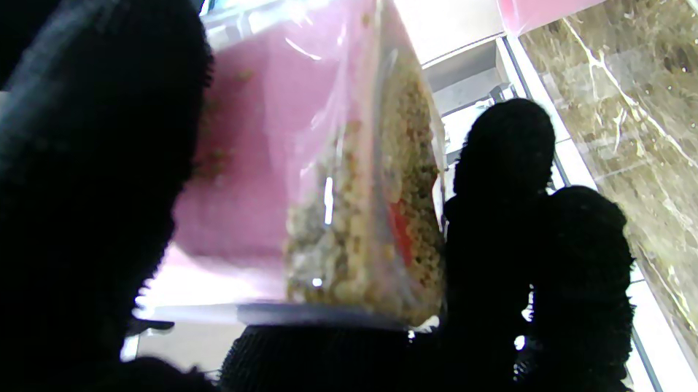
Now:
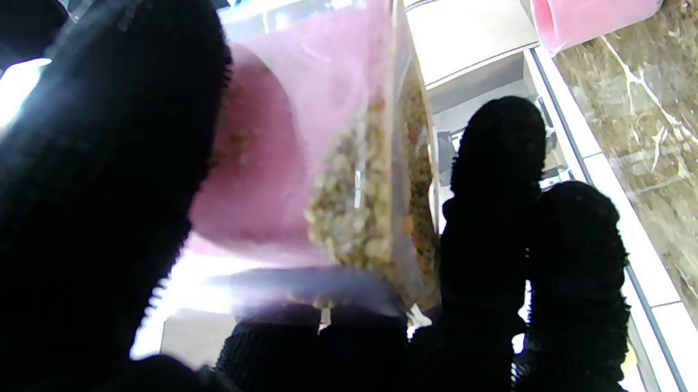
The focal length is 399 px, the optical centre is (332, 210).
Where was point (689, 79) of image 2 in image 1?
[644, 60]
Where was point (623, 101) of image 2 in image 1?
[588, 87]
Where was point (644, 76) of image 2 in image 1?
[604, 59]
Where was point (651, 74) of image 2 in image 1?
[610, 57]
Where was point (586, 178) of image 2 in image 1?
[556, 163]
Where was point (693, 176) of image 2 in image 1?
[650, 155]
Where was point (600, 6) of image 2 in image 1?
out of view
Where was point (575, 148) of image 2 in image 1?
hidden
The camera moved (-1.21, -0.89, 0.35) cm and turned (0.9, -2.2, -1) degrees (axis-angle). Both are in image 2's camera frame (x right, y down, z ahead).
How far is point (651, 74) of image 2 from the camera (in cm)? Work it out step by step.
Same point in image 1: (610, 57)
Lens distortion: small
Without the rotation = (610, 57) rotated by (-0.9, 2.2, 1) degrees = (634, 65)
Parallax in x = 634 - 651 = -17 px
Pixels from centre = 634 - 332 = 302 px
Depth = (focal length × move right - pixels from centre × move ahead) / parallax = (399 × (-1.21) - 302 × 0.35) / (-17) = (-482.79 - 105.7) / (-17) = -588.49 / (-17) = 34.6 cm
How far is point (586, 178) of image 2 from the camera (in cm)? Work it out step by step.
Same point in image 1: (556, 163)
Lens distortion: small
Without the rotation = (556, 163) rotated by (-0.9, 2.2, 1) degrees = (577, 172)
Parallax in x = 577 - 586 = -9 px, too small to triangulate
Estimated depth ≈ 64.2 cm
